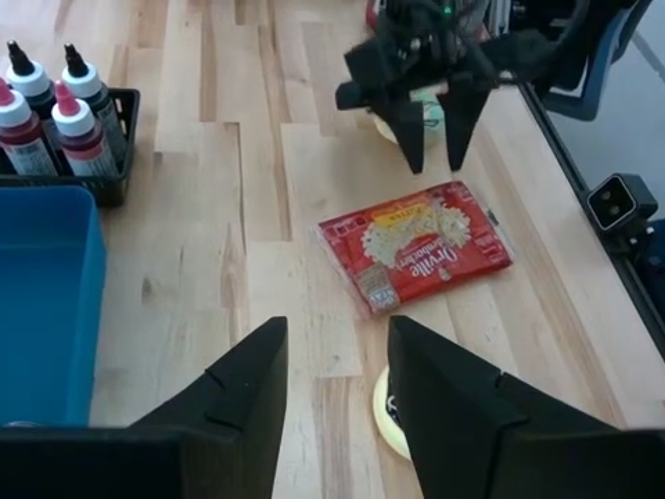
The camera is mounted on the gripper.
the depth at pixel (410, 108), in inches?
17.1
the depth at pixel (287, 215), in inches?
16.9
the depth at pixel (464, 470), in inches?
2.7
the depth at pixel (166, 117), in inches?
18.5
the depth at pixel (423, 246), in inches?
16.3
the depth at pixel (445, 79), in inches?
15.5
